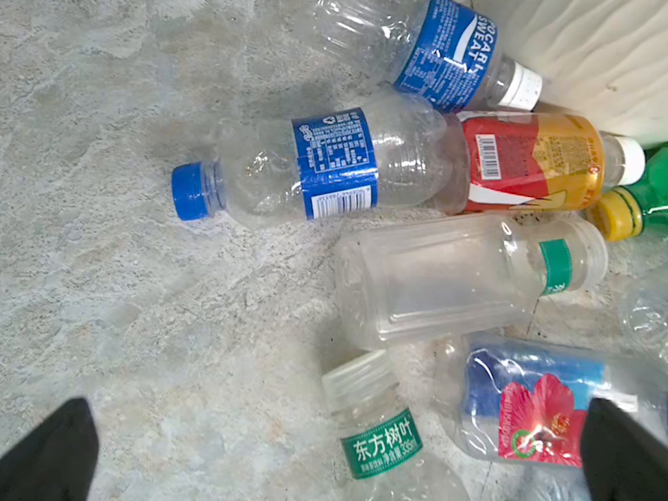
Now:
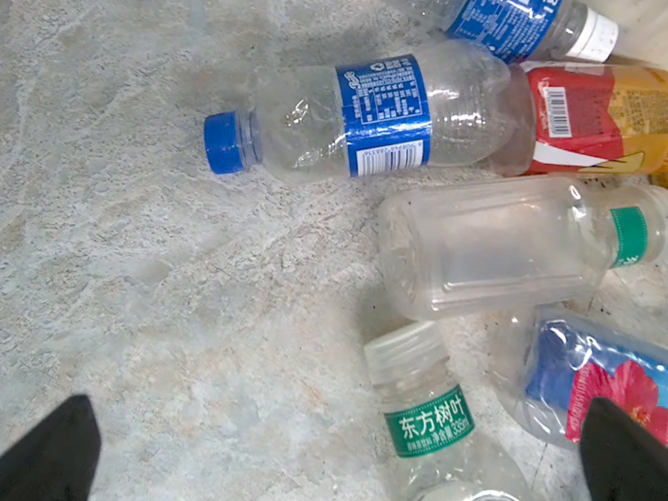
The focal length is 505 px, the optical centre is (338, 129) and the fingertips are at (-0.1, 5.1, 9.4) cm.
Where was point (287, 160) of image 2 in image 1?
[248, 206]
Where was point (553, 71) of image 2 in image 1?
[485, 120]
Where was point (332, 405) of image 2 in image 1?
[294, 434]
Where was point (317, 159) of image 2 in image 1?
[276, 204]
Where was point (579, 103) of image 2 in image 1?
[507, 149]
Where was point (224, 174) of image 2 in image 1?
[190, 220]
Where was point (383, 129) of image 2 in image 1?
[334, 176]
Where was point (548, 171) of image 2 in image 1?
[483, 209]
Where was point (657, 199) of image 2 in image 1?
[580, 232]
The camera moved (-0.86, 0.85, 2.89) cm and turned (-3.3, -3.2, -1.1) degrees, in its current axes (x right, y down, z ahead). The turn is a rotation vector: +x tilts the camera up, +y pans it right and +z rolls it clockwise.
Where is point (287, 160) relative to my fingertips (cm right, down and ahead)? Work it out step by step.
In image 1: (248, 206)
Lens distortion: small, but non-square pixels can throw off triangulation
Estimated depth ≈ 25.1 cm
Right of the camera = (x − centre x) × depth / focal length = (287 − 338) × 25.1 / 505 = -2.5 cm
Down from the camera = (y − centre y) × depth / focal length = (160 − 129) × 25.1 / 505 = 1.5 cm
From the fingertips = (right, down, depth) − fingertips = (-2.5, 1.5, 25.1) − (-0.1, 5.1, 9.4) = (-2.4, -3.6, 15.7) cm
If I closed now, would that point be between the fingertips? no
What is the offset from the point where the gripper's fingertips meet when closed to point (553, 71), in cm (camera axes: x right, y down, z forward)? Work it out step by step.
In image 1: (485, 120)
Lens distortion: small
With the camera's turn undone = (485, 120) rotated by (3.3, 3.2, 1.1) degrees = (517, 94)
Shift in x = 517 − 553 = -36 px
Pixels from centre = 517 − 338 = 179 px
Depth = (focal length × move right − pixels from centre × move ahead) / shift = (505 × (-0.86) − 179 × 2.89) / (-36) = (-434.3 − 517.31) / (-36) = -951.61 / (-36) = 26.4 cm
Right of the camera ≈ 11.3 cm
Down from the camera ≈ -2.8 cm
From the fingertips = (right, down, depth) − fingertips = (11.3, -2.8, 26.4) − (-0.1, 5.1, 9.4) = (11.4, -7.9, 17.0) cm
If I closed now, would that point be between the fingertips? no
